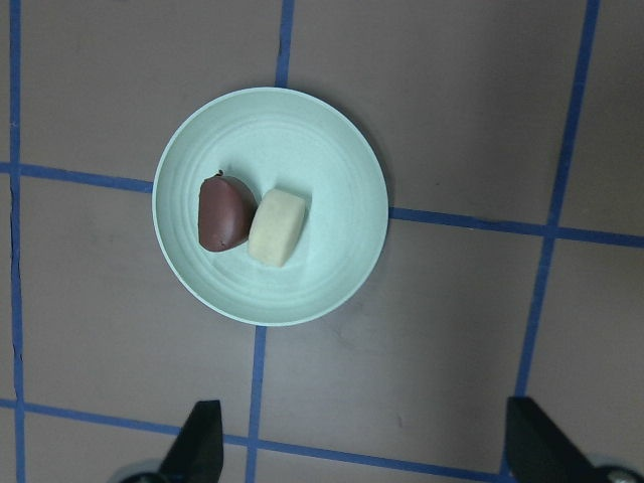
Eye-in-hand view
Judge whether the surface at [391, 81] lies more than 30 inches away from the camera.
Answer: no
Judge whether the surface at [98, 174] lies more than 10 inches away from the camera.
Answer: yes
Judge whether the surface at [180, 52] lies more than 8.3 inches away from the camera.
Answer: yes
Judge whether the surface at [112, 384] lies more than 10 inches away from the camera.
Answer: yes
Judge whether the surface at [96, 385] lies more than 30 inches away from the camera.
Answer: no
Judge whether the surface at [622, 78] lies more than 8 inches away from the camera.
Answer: yes
